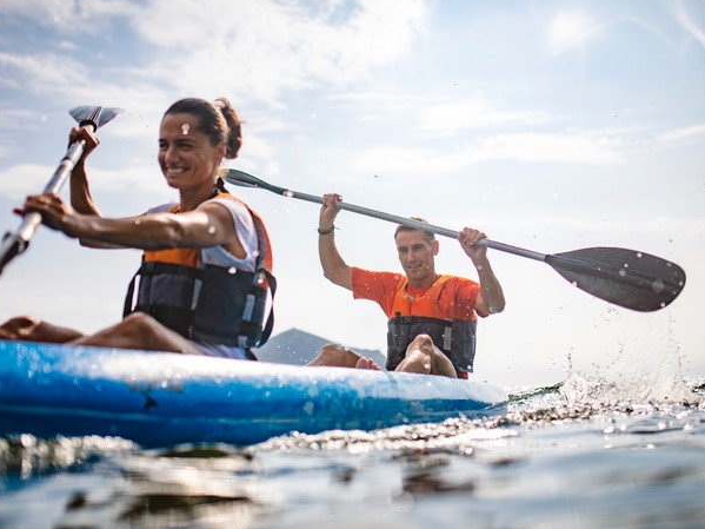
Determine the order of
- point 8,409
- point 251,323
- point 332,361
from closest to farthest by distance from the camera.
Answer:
1. point 8,409
2. point 251,323
3. point 332,361

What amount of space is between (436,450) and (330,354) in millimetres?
2076

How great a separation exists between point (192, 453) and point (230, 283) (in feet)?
2.99

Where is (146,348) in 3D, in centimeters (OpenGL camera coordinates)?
(-82, -33, -280)

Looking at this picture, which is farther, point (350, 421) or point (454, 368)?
point (454, 368)

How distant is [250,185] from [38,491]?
14.9 ft

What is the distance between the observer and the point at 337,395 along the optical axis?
3177 millimetres

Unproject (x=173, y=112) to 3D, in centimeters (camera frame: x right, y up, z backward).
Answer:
(-87, 73, -340)

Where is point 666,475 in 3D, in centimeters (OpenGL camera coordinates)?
(83, -55, -189)

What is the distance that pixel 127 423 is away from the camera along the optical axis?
2.42 meters

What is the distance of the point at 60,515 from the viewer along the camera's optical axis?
1.52 meters

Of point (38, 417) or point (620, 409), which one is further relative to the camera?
point (620, 409)

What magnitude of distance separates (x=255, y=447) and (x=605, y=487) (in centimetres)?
137

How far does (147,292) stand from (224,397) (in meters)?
0.73

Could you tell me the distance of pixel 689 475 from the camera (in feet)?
6.12

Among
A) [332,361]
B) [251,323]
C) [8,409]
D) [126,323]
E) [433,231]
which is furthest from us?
[433,231]

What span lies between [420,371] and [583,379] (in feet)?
11.3

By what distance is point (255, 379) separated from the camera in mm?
2873

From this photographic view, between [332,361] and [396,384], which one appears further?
[332,361]

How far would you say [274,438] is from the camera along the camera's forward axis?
283cm

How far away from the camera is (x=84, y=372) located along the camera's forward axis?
2395 millimetres

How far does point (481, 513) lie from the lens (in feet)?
5.03

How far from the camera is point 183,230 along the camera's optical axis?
9.11 ft
